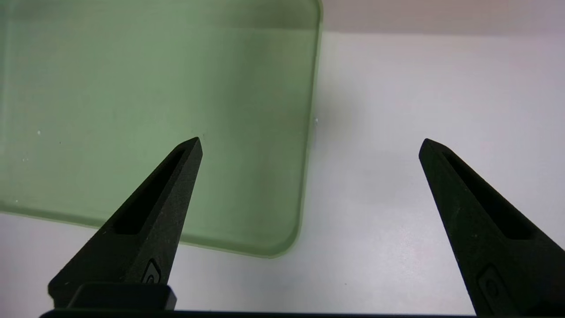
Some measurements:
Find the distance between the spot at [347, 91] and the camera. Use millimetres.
Maybe 276 millimetres.
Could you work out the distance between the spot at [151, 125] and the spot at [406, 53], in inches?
Around 10.6 inches.
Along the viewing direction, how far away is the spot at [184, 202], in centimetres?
About 10.1 centimetres.
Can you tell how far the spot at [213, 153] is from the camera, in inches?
The depth is 11.7 inches.
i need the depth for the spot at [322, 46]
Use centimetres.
It's 28.1 centimetres away.
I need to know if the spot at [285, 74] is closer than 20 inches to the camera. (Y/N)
Y
